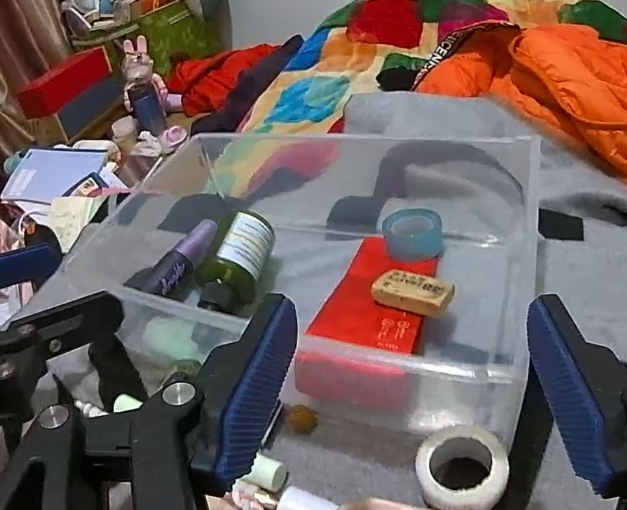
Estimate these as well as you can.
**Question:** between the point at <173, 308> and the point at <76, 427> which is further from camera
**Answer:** the point at <173, 308>

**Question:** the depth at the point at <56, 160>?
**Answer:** 93.8 centimeters

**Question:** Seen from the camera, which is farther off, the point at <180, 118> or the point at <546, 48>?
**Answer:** the point at <180, 118>

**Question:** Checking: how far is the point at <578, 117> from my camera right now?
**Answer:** 38.2 centimeters

